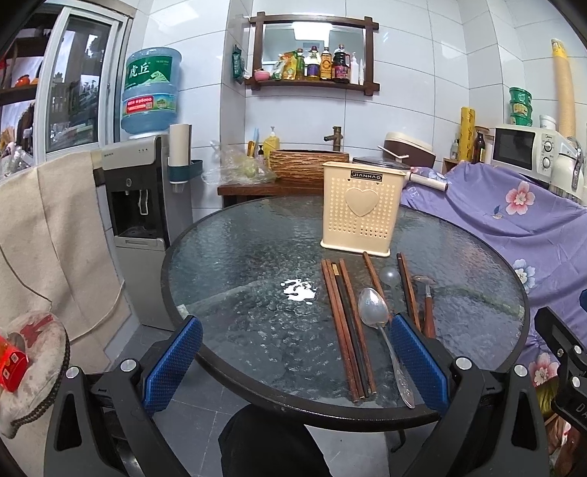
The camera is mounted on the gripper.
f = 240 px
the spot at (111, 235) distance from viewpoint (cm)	84
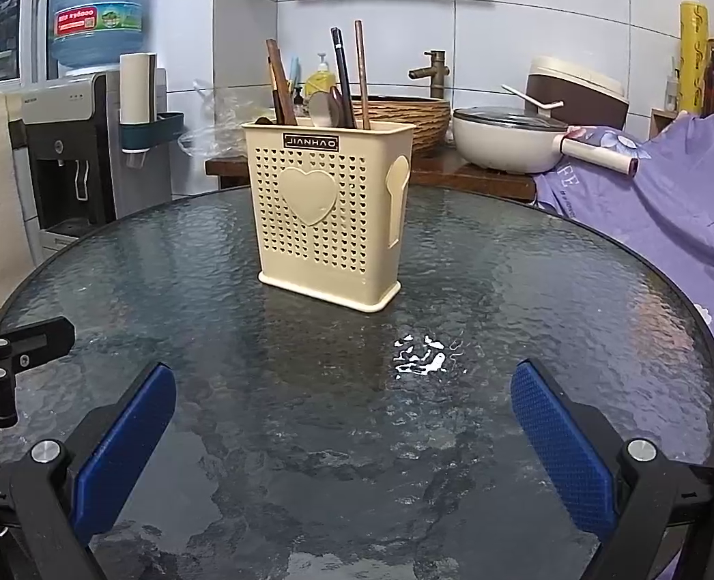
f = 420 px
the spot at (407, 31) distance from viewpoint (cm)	112
